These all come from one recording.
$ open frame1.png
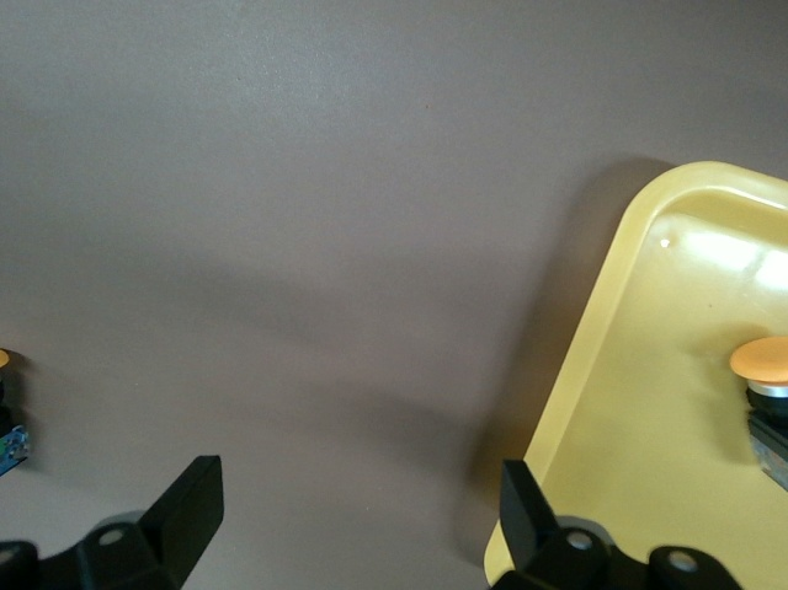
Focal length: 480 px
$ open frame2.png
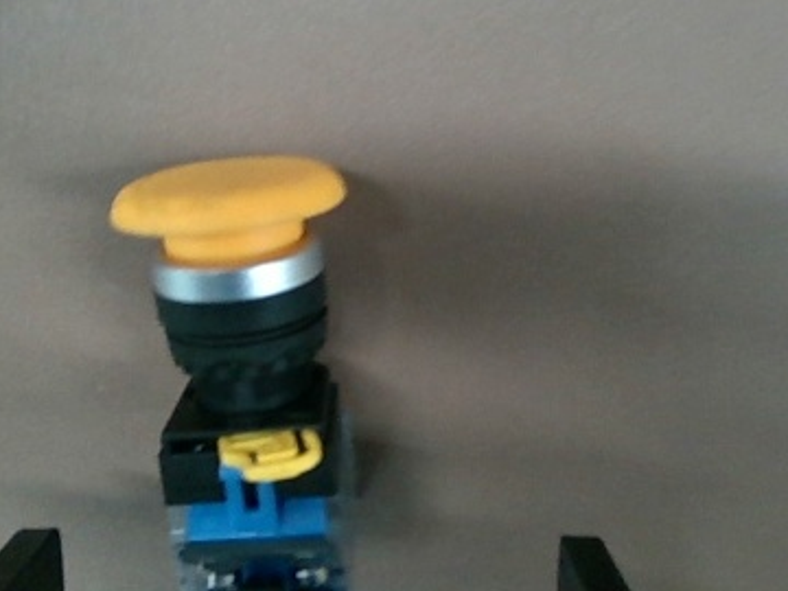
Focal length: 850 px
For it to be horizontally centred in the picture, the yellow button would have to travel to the right.
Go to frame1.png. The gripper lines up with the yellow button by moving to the right.
